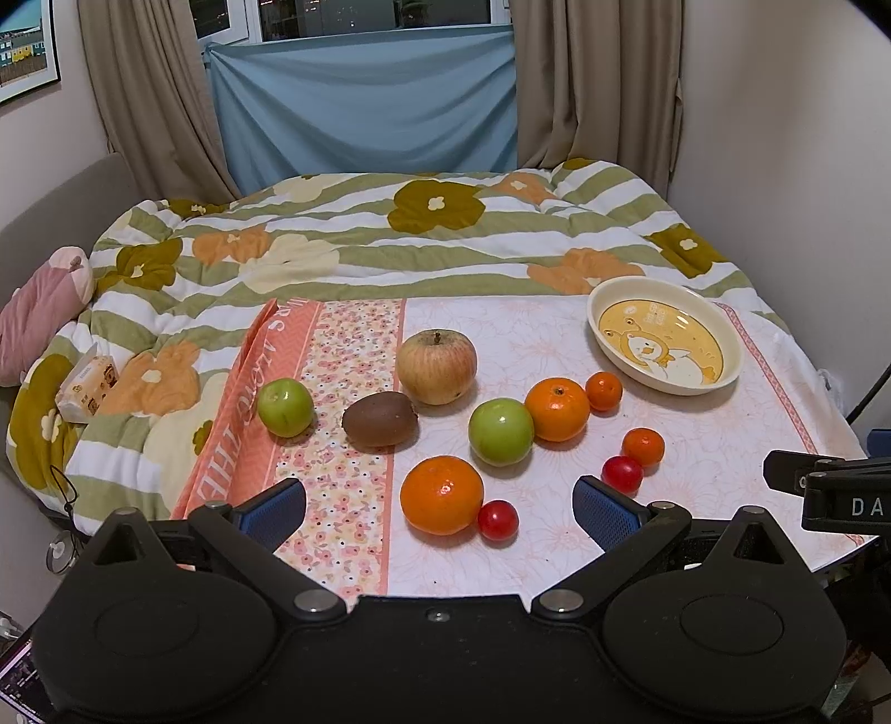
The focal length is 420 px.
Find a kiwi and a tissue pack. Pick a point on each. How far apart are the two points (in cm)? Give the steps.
Kiwi: at (379, 418), depth ≈ 34.8 cm
Tissue pack: at (87, 385), depth ≈ 58.9 cm
Gap in the image plane ≈ 63.2 cm
Depth gap = 58.9 − 34.8 = 24.1 cm
Distance = √(gap in the image plane² + depth gap²) = √(63.2² + 24.1²) = 67.6 cm
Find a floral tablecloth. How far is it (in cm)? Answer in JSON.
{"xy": [557, 346], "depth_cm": 44.7}
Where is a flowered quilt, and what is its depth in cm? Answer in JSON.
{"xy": [390, 234], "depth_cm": 99.5}
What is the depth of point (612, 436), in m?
0.361
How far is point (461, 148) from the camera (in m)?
1.433
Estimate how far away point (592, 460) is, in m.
0.345
